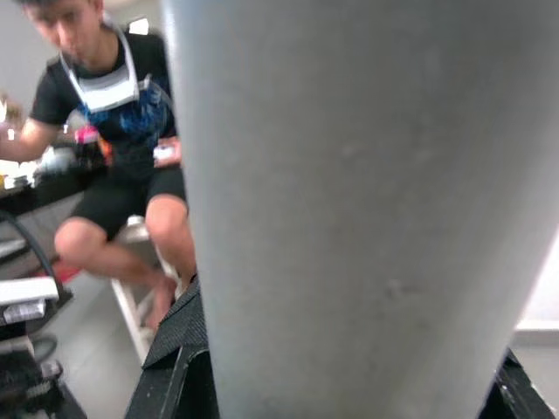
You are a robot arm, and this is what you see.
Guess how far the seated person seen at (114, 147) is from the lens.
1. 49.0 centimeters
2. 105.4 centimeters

2

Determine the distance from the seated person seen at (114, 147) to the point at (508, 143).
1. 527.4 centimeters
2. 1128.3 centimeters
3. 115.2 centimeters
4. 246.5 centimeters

3

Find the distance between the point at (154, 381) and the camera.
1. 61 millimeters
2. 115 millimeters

1

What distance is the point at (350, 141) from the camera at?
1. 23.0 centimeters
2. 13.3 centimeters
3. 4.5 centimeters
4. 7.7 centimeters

3

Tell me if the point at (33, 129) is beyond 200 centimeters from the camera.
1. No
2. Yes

1

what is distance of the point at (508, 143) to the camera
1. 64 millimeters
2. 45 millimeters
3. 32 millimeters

2

